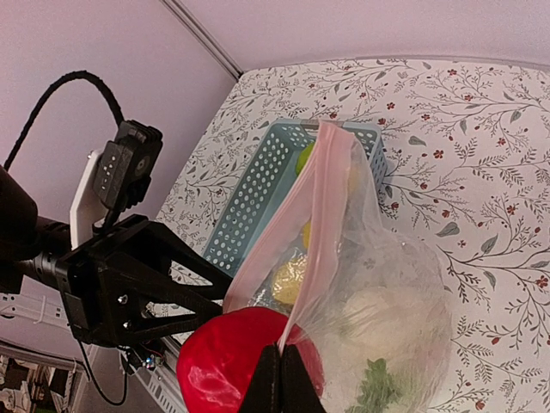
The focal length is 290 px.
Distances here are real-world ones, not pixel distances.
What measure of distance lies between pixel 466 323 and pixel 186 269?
0.514 meters

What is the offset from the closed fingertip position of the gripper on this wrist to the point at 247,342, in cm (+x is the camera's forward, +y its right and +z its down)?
(2.7, -1.5, 0.9)

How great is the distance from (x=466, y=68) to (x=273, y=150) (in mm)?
406

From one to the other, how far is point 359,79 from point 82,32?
663 millimetres

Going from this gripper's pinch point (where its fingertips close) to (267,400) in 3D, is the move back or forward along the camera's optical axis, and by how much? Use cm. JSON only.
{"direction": "back", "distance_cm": 3.2}

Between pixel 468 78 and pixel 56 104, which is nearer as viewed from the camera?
pixel 468 78

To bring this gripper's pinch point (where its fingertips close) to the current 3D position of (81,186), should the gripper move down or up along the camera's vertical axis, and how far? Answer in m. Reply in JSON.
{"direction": "up", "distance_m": 0.064}

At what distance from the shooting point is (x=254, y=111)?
0.706m

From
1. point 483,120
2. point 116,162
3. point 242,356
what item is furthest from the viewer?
point 483,120

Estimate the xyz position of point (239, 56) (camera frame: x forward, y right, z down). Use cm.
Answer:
(80.1, -11.2, -44.6)

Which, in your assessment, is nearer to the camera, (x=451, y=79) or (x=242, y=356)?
(x=242, y=356)

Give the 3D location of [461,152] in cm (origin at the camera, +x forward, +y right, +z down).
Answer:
(38.0, 28.0, -7.9)

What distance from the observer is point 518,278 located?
0.879 feet

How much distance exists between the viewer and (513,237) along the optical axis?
0.955ft

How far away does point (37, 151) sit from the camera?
1.658ft

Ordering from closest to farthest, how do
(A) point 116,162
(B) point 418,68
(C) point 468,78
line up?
(A) point 116,162
(C) point 468,78
(B) point 418,68

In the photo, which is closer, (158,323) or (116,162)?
(116,162)

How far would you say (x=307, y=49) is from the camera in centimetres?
66.1

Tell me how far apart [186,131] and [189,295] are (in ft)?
2.385

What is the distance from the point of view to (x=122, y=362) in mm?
563

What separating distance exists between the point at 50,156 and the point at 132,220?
1.750 feet

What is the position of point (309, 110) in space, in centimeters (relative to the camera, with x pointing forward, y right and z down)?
(59.9, 7.0, -20.0)

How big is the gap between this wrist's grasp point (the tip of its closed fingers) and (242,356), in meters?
0.030

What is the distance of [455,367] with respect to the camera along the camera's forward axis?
0.874 ft

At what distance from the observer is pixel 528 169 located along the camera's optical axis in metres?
0.308

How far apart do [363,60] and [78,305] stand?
0.665 metres

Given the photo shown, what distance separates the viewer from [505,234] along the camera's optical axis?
0.981 feet
